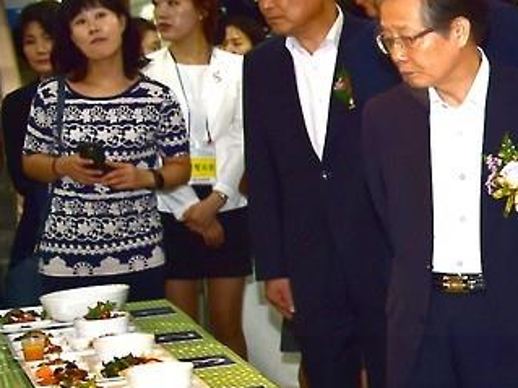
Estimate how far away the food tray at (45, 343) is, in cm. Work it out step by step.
Opposite edges: (11, 348), (69, 341)
Physical size ≈ 14.1 cm
Size in the image = √((69 − 11)² + (348 − 341)²) = 58 px
Focal length ≈ 1570 px
Distance from the camera = focal length × physical size / size in the image = 1570 × 14.1 / 58 = 381.7 cm
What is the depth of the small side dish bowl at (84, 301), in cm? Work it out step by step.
Opposite edges: (42, 308), (128, 293)
Physical size ≈ 21.9 cm
Size in the image = √((128 − 42)² + (308 − 293)²) = 87 px
Distance from the camera = focal length × physical size / size in the image = 1570 × 21.9 / 87 = 395.2 cm
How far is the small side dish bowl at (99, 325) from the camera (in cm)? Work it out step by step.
Opposite edges: (75, 331), (129, 321)
Physical size ≈ 12.7 cm
Size in the image = √((129 − 75)² + (331 − 321)²) = 55 px
Distance from the camera = focal length × physical size / size in the image = 1570 × 12.7 / 55 = 362.5 cm
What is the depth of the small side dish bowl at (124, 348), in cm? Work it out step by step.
Opposite edges: (94, 350), (155, 342)
Physical size ≈ 13.2 cm
Size in the image = √((155 − 94)² + (350 − 342)²) = 62 px
Distance from the camera = focal length × physical size / size in the image = 1570 × 13.2 / 62 = 334.3 cm
